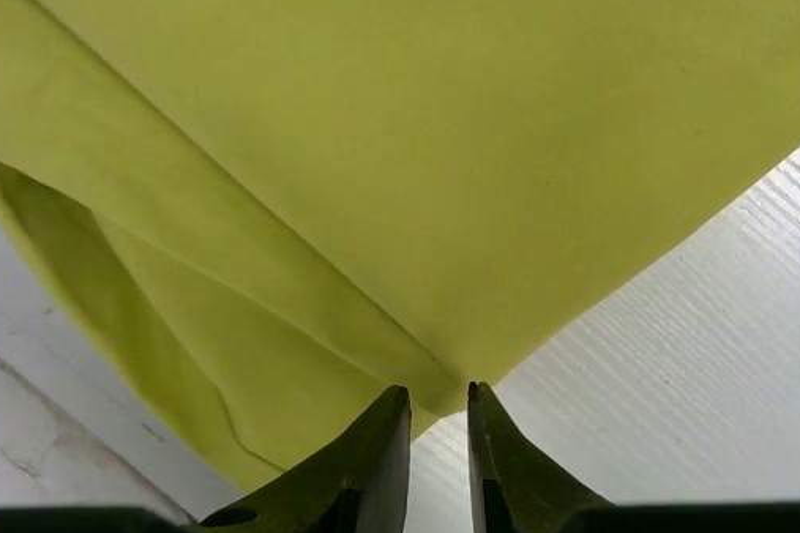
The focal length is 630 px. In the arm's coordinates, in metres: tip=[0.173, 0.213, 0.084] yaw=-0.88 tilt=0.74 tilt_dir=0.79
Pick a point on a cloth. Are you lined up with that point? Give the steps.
Cloth: at (311, 171)
Spot straight below the gripper: (454, 365)
Gap right in the picture ≈ -0.038 m
Gap up in the picture ≈ 0.056 m
Picture right, in the arm's axes = (cos(yaw), sin(yaw)) = (cos(-0.88), sin(-0.88)) = (0.637, -0.771)
Picture up, in the arm's axes = (-sin(yaw), cos(yaw)) = (0.771, 0.637)
Move = gap right × picture right + gap up × picture up = -0.038 × (0.637, -0.771) + 0.056 × (0.771, 0.637) = (0.019, 0.065) m
Goal = tip + move = (0.173, 0.213) + (0.019, 0.065) = (0.192, 0.278) m
Length of the move = √(0.019² + 0.065²) = 0.068 m
Lined up (within 0.02 m)? 0.068 ≥ 0.02, so no
